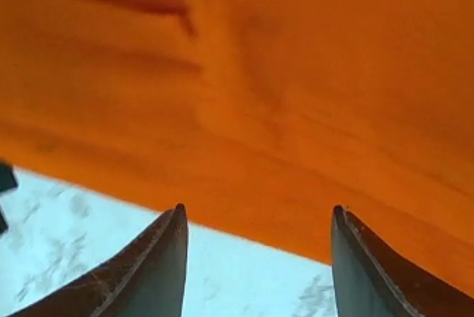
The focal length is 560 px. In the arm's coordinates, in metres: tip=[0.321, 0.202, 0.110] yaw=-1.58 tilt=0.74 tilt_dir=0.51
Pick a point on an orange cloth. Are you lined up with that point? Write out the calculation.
Orange cloth: pixel (429, 16)
Where the gripper would land if it went straight down: (348, 147)
Offset right in the image ≈ 0.030 m
Offset up in the image ≈ 0.052 m
Image right, in the arm's axes = (cos(yaw), sin(yaw)) = (cos(-1.58), sin(-1.58)) = (-0.009, -1.000)
Image up, in the arm's axes = (-sin(yaw), cos(yaw)) = (1.000, -0.009)
Move = offset right * image right + offset up * image up = 0.030 * (-0.009, -1.000) + 0.052 * (1.000, -0.009) = (0.052, -0.030) m
New position = tip + move = (0.321, 0.202) + (0.052, -0.030) = (0.373, 0.172) m
Length of the move = sqrt(0.052^2 + (-0.030)^2) = 0.060 m
Lined up (within 0.02 m)? 0.060 >= 0.02, so no
